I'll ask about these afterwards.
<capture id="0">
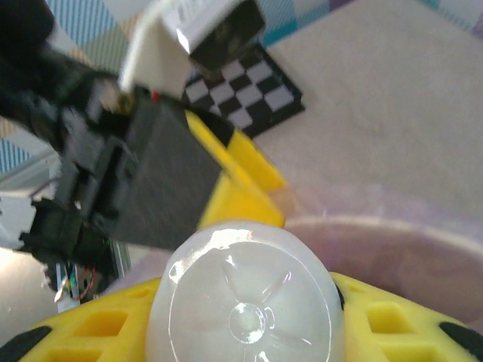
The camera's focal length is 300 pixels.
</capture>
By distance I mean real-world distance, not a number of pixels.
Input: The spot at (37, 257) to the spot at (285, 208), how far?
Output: 391 mm
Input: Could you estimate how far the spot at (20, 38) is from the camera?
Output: 140 mm
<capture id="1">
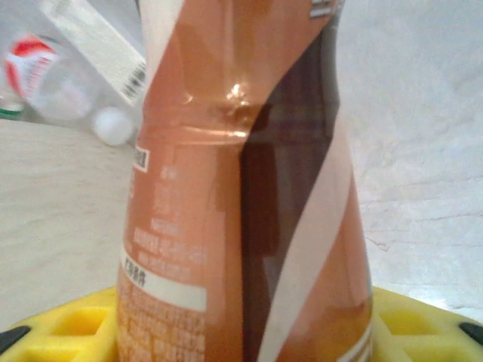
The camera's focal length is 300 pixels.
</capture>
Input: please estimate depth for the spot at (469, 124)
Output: 193 mm
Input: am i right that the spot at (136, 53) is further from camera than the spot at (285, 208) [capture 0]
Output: no
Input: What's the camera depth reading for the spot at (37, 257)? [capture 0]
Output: 406 mm
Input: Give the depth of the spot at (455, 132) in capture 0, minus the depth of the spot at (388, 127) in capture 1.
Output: 230 mm
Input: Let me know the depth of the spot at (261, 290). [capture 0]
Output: 71 mm
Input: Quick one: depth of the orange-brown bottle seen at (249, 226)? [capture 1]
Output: 50 mm
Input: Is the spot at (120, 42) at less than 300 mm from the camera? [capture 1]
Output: yes
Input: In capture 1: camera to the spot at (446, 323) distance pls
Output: 63 mm
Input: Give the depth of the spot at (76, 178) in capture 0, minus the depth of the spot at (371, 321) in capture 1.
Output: 68 mm
